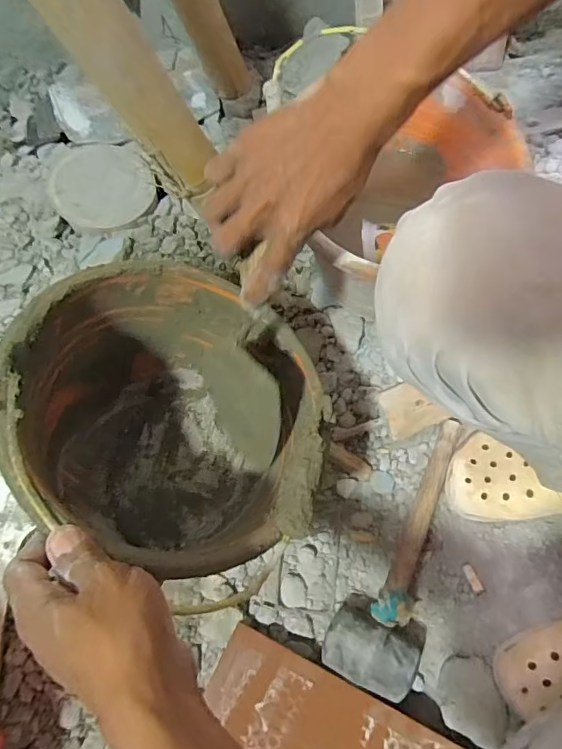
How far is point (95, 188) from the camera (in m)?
0.739
